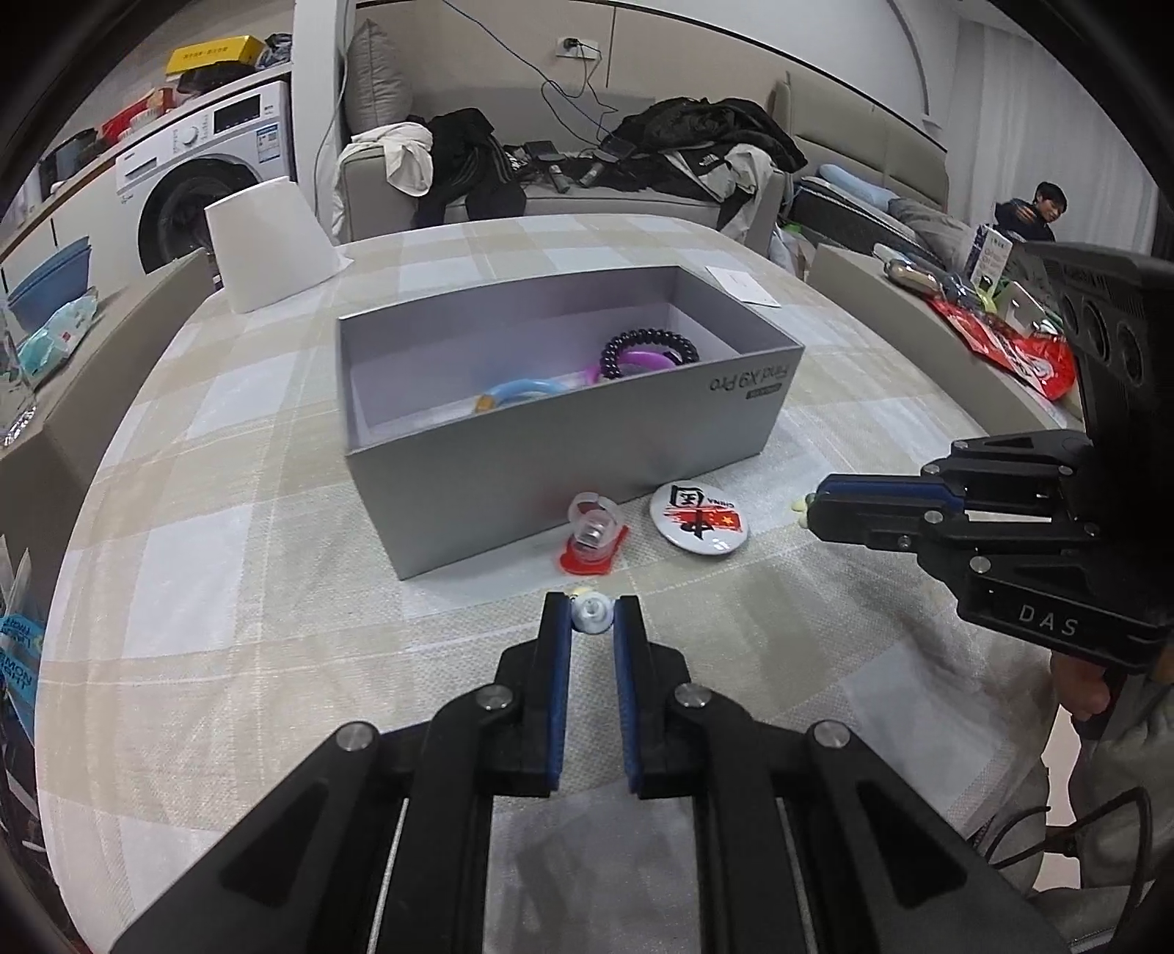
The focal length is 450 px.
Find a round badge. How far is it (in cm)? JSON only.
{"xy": [698, 516], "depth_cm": 17.7}
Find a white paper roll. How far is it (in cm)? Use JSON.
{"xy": [265, 244], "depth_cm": 28.0}
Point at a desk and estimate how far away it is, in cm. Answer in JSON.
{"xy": [221, 588], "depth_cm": 14.0}
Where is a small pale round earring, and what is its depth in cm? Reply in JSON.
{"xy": [592, 612], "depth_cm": 11.6}
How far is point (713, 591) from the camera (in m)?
0.16
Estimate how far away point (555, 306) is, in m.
0.21
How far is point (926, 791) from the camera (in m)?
0.11
